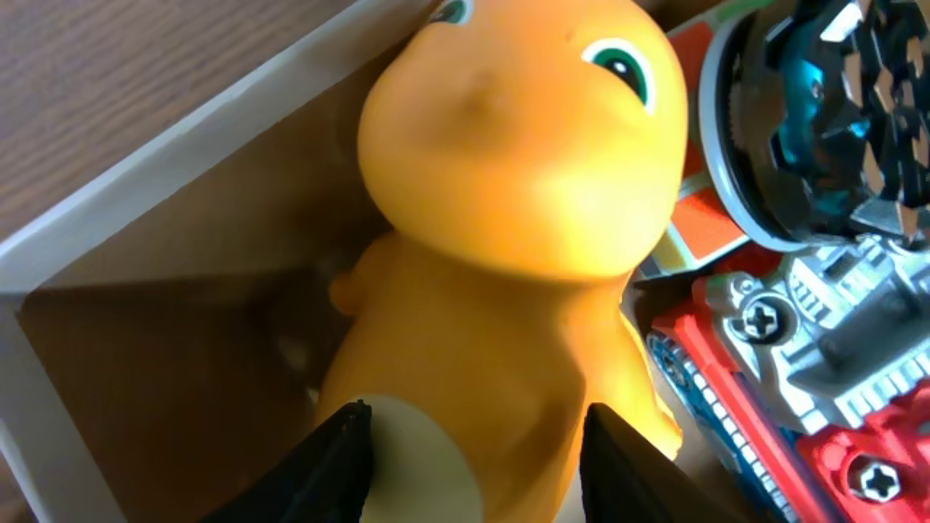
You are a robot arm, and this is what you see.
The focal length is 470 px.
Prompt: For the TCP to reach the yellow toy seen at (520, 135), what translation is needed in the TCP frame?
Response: 9 mm right, then 57 mm up, then 6 mm forward.

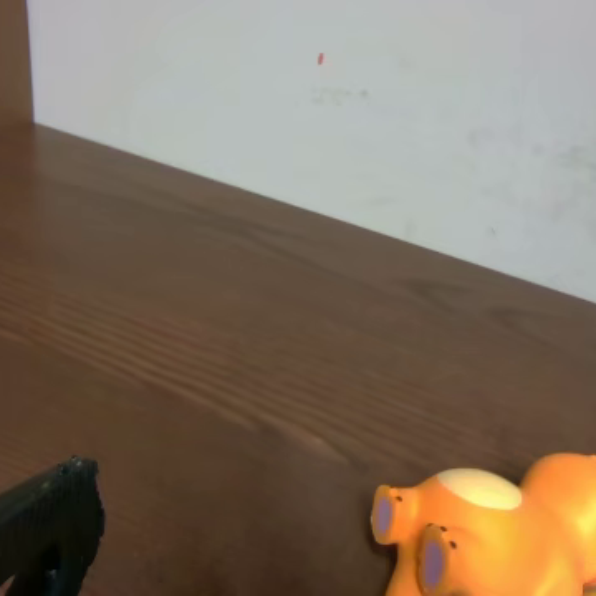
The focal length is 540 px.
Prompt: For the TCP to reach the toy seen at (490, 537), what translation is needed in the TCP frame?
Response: 58 mm right, then 109 mm down, then 81 mm forward.

